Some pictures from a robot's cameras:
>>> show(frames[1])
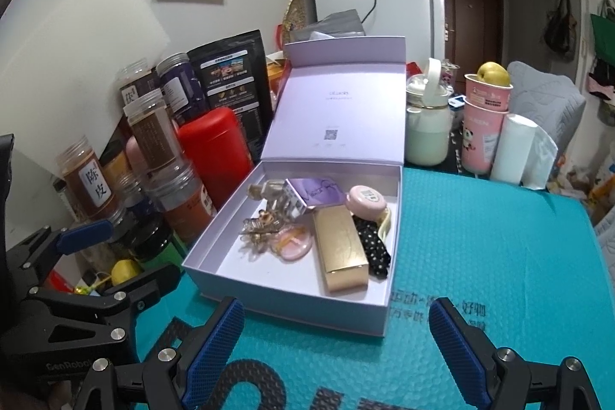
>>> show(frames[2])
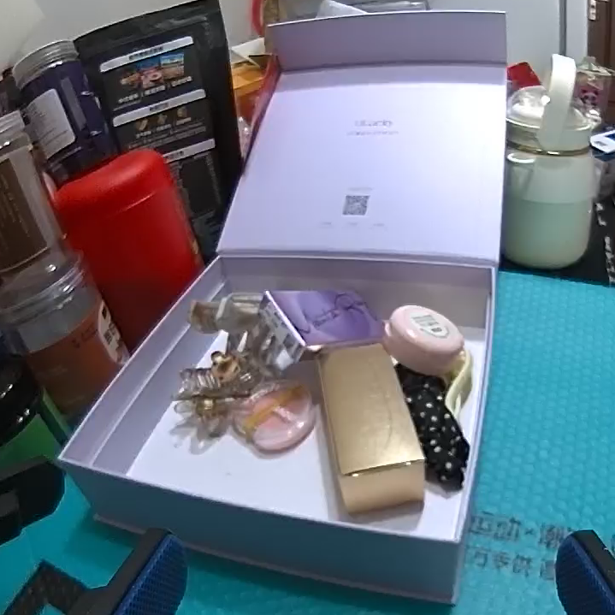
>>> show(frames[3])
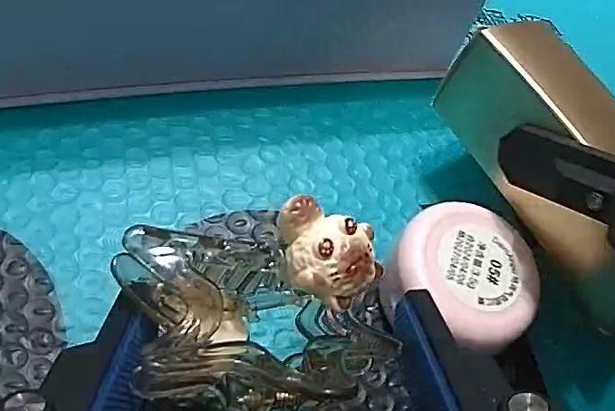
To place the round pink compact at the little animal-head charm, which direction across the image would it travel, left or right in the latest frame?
Left.

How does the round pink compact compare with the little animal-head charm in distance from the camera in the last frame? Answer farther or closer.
Farther.

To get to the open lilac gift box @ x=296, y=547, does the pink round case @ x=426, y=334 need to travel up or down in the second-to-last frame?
Down.

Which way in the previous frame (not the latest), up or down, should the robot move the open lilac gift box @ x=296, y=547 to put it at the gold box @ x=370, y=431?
Up.

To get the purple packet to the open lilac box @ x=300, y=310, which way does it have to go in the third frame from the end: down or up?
Down.

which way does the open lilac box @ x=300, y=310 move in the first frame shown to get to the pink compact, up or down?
Up.

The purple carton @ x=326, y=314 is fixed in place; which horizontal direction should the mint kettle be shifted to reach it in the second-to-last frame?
Left.

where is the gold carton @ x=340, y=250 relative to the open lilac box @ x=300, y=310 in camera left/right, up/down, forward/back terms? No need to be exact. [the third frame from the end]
4 centimetres right / 5 centimetres up / 3 centimetres forward.

